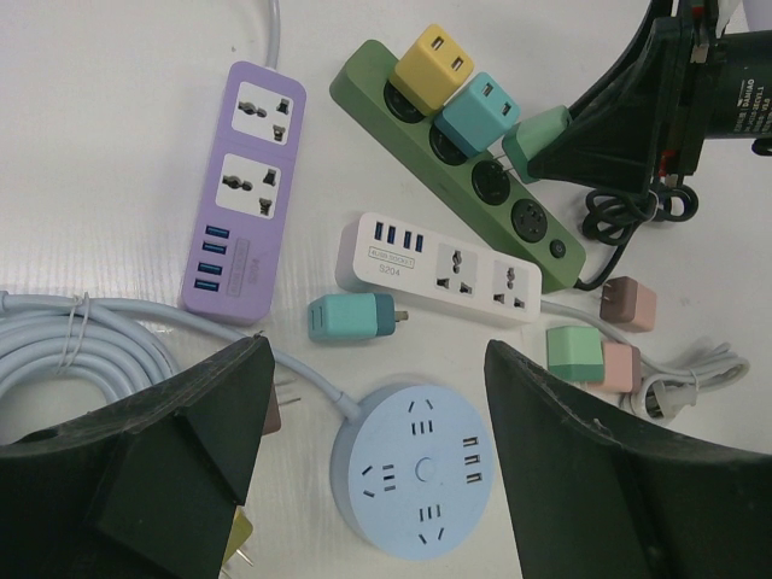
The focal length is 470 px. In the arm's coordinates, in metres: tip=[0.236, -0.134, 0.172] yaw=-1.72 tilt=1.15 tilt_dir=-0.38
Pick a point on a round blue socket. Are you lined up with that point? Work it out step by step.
Round blue socket: pixel (411, 469)
Spot straight below the gripper: (265, 367)
Gap right in the picture ~ 0.089 m
Gap up in the picture ~ -0.062 m
Picture right, in the arm's axes = (cos(yaw), sin(yaw)) = (cos(-1.72), sin(-1.72)) = (-0.149, -0.989)
Picture up, in the arm's axes = (-sin(yaw), cos(yaw)) = (0.989, -0.149)
Move = gap right * picture right + gap up * picture up = 0.089 * (-0.149, -0.989) + (-0.062) * (0.989, -0.149) = (-0.075, -0.079) m
New position = tip + move = (0.236, -0.134) + (-0.075, -0.079) = (0.161, -0.213) m
Length of the move = sqrt((-0.075)**2 + (-0.079)**2) = 0.109 m
Lined up (within 0.02 m)? 0.109 >= 0.02, so no
